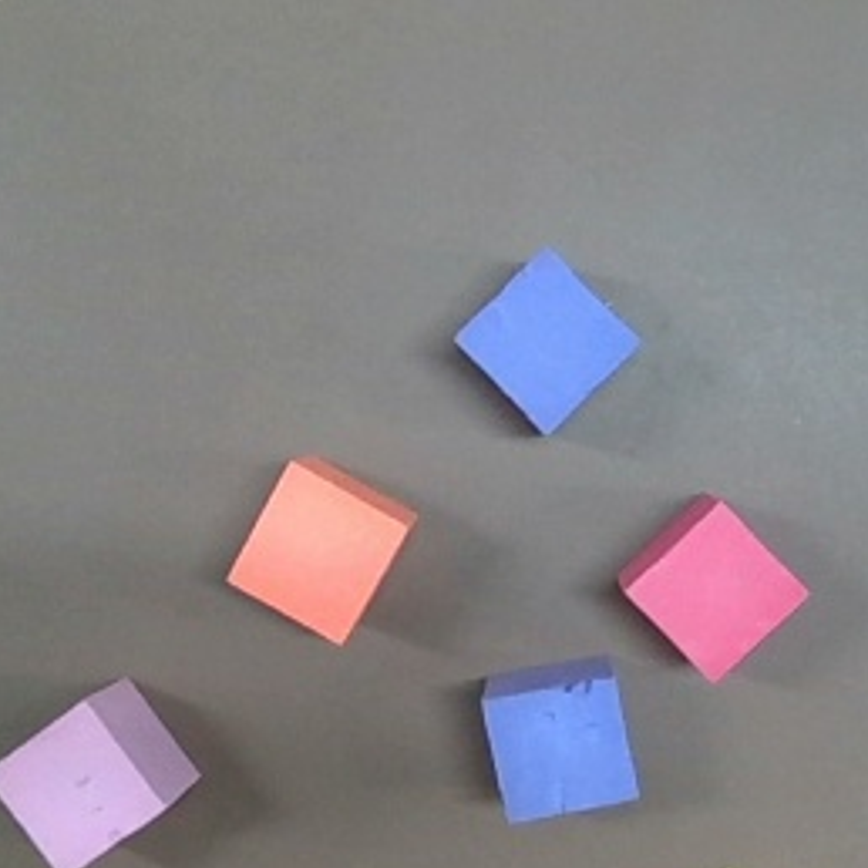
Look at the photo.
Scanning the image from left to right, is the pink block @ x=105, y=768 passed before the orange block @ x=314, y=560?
Yes

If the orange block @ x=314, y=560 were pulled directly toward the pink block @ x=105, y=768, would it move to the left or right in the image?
Left

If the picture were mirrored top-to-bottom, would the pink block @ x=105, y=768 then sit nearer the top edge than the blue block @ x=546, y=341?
Yes

